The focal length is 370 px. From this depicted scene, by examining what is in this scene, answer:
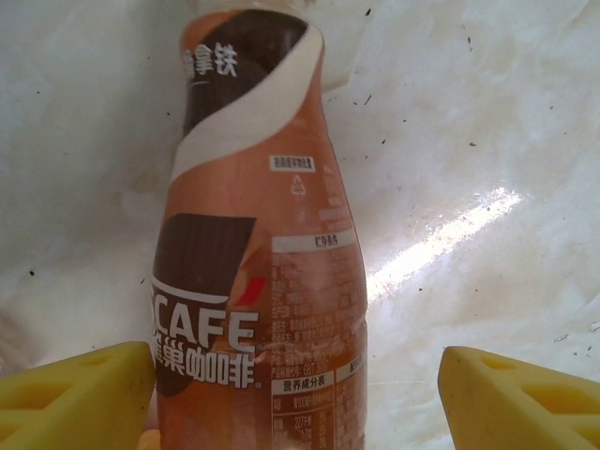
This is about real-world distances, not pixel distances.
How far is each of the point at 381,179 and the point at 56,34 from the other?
112 mm

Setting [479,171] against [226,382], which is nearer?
[226,382]

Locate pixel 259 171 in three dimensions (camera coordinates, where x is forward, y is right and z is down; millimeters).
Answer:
(80, -8, -12)

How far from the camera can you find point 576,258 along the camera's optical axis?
14.7 cm

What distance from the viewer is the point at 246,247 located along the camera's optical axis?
0.08 metres

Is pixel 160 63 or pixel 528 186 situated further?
pixel 528 186

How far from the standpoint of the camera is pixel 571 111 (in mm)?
132

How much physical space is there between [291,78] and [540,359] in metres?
0.16

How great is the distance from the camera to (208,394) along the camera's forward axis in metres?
0.08

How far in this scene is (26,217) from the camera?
0.396 feet

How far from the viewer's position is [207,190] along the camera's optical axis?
0.08 meters

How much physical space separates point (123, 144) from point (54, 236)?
0.04 m

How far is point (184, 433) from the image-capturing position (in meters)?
0.08

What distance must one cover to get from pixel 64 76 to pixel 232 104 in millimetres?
66

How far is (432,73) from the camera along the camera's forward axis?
12.3 cm

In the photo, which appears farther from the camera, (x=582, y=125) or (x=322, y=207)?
(x=582, y=125)

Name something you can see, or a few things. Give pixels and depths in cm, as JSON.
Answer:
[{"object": "brown bottle", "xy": [258, 262], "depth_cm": 7.7}]

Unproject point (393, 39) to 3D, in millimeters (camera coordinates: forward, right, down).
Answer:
(119, 32, -61)
